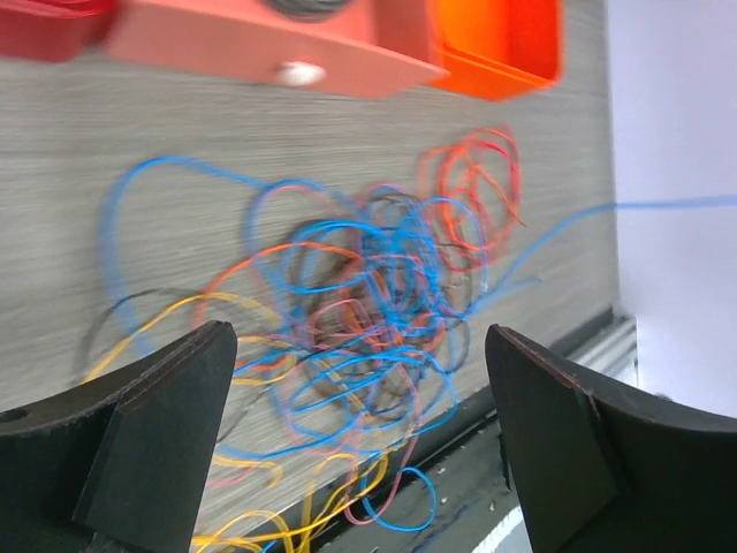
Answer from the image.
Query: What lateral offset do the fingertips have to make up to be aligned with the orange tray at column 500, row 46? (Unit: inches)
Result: 5.3 inches right
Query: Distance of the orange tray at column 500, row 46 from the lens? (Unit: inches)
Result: 17.3 inches
